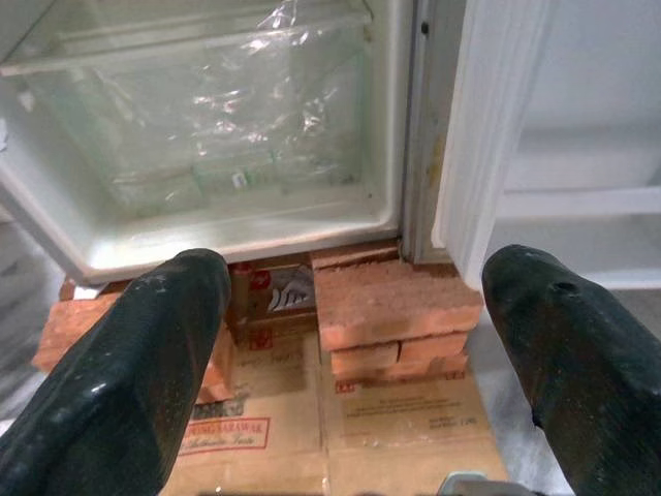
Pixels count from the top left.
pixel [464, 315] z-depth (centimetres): 53.1
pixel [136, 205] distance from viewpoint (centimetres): 57.1
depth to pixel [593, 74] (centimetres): 33.2
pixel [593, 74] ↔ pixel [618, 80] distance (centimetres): 2.3
